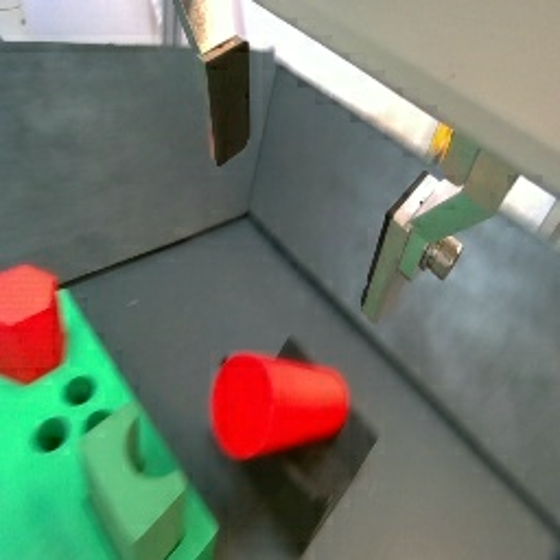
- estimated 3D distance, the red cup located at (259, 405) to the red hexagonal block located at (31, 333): 17 cm
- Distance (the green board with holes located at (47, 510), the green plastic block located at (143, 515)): 8 cm
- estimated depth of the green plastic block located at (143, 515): 18 cm
